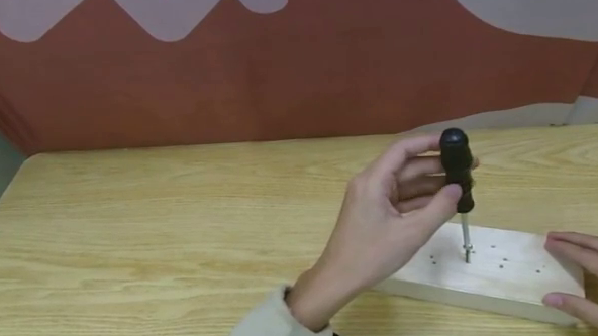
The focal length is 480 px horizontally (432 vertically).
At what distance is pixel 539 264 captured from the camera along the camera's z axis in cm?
42.1

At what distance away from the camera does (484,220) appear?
0.50 m

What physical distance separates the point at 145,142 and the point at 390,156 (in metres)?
0.46

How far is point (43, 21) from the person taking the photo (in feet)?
1.59

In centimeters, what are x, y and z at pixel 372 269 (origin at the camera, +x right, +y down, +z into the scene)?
(4.9, 7.5, 31.2)

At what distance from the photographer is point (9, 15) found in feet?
1.58

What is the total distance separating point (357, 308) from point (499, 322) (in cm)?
13.2

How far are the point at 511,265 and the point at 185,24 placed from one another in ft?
1.30

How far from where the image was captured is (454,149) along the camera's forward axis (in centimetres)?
31.6

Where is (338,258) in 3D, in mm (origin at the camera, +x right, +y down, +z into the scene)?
(28, 69, 324)

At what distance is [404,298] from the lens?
45.8 centimetres

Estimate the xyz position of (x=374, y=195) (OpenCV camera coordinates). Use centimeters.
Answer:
(5.1, 2.1, 31.8)

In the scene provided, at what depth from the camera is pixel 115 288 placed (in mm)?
533

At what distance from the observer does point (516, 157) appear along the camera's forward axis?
55.7 centimetres

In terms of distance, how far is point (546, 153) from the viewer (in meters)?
0.55
